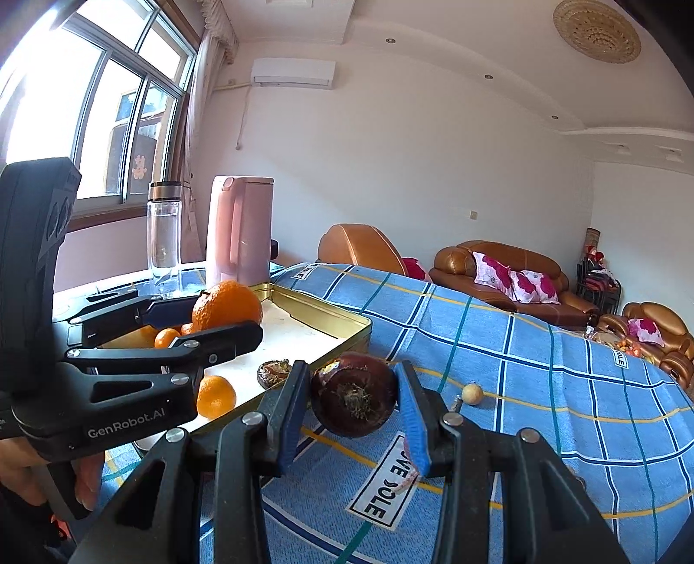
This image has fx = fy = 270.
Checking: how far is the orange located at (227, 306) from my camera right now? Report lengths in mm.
138 mm.

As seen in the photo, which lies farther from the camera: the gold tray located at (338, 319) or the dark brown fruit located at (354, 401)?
The gold tray.

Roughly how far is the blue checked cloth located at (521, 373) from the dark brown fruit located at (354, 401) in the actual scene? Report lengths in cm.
30.6 cm.

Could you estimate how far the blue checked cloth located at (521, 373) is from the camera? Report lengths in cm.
29.8 cm.

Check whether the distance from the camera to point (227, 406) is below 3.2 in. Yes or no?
No.

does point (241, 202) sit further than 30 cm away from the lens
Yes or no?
Yes.

